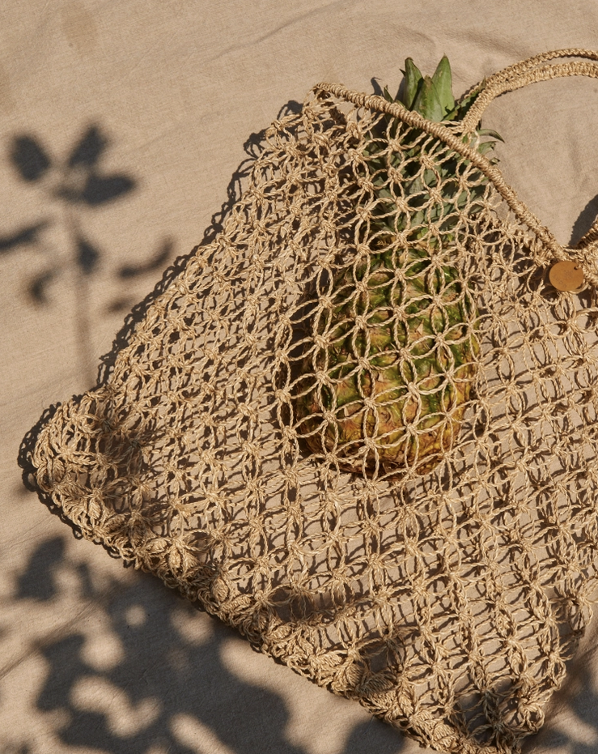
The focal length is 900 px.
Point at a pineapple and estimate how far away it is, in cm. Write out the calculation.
Pixel: (397, 308)
Edges: (368, 474), (443, 59)
Size in the image = √((443 − 368)² + (474 − 59)²) = 422 px
Real size ≈ 28.9 cm
Distance from the camera = focal length × real size / size in the image = 900 × 28.9 / 422 = 61.6 cm
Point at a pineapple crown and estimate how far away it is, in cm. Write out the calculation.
Pixel: (437, 97)
Edges: (401, 72), (502, 138)
Size in the image = √((502 − 401)² + (138 − 72)²) = 121 px
Real size ≈ 8.5 cm
Distance from the camera = focal length × real size / size in the image = 900 × 8.5 / 121 = 63.2 cm
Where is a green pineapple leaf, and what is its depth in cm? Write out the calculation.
Pixel: (444, 86)
Edges: (443, 57), (443, 119)
Size in the image = 119 − 57 = 62 px
Real size ≈ 4.4 cm
Distance from the camera = focal length × real size / size in the image = 900 × 4.4 / 62 = 63.9 cm
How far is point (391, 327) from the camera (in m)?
0.612
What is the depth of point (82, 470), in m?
0.652
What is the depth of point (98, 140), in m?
0.732
